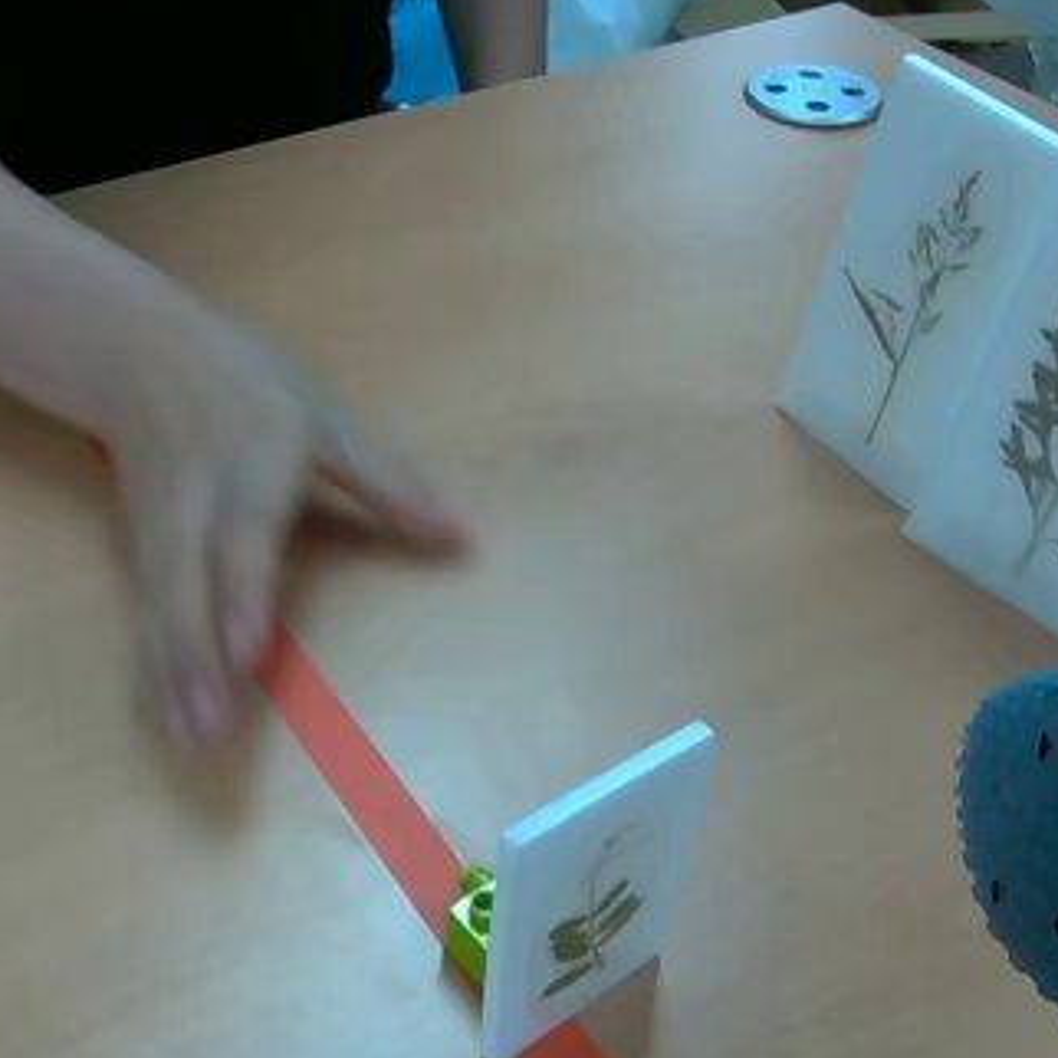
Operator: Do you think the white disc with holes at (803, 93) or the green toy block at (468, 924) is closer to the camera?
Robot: The green toy block
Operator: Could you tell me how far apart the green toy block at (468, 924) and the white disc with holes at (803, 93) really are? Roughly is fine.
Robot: ~23 inches
